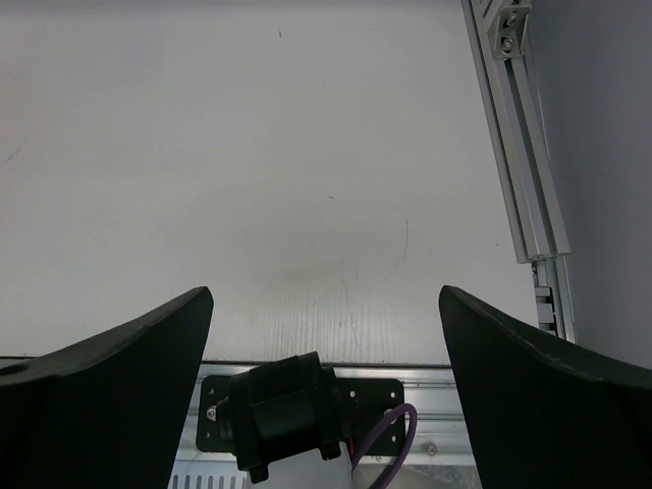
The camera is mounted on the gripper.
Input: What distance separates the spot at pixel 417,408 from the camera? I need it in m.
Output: It's about 0.389 m away.
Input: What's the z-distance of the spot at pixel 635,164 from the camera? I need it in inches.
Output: About 13.7 in.
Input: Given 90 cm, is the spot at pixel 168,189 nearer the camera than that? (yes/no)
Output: yes
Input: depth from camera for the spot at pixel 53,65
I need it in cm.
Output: 50.7 cm, roughly.
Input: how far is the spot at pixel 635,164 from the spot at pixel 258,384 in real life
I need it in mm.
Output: ~369 mm
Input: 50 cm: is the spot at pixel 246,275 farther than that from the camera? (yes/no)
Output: no
